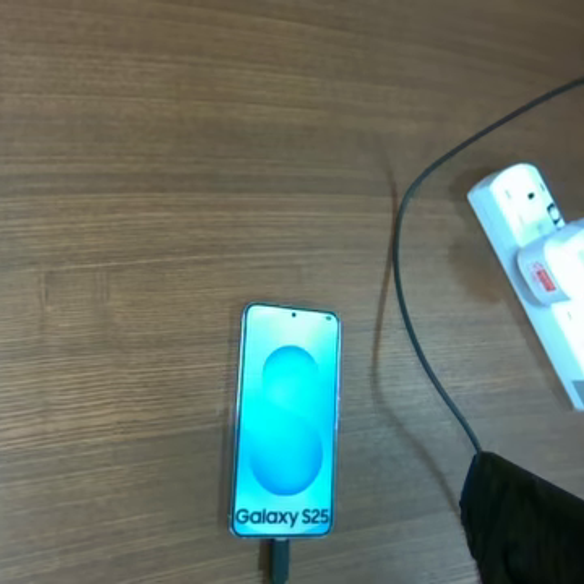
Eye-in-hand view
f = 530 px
less depth (the socket vs the phone):
The phone
length of the phone:
0.144 meters
